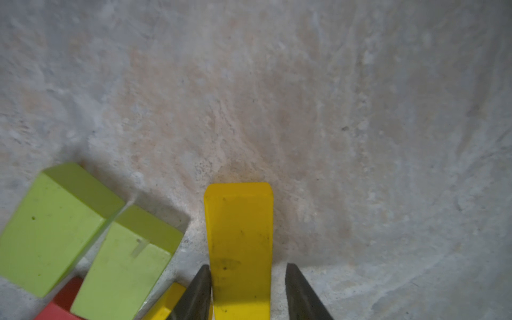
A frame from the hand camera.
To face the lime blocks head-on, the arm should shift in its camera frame up.
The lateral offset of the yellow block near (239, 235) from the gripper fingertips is 0.5 cm left.
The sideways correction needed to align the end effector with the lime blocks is 8.6 cm left.
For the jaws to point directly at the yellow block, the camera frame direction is up.
